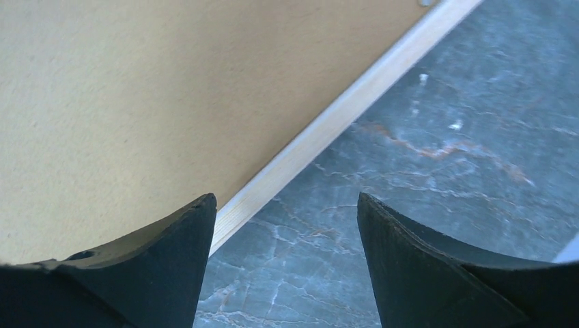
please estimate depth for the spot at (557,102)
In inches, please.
Roughly 9.4in from the viewpoint.
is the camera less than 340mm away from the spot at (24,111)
Yes
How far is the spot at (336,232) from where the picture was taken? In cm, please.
Roughly 22.6cm.
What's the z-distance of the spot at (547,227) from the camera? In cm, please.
The spot at (547,227) sits about 27.0cm away.
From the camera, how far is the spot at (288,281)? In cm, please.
22.7cm, roughly.
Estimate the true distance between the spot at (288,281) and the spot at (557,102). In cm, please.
Best guess: 26.2cm.
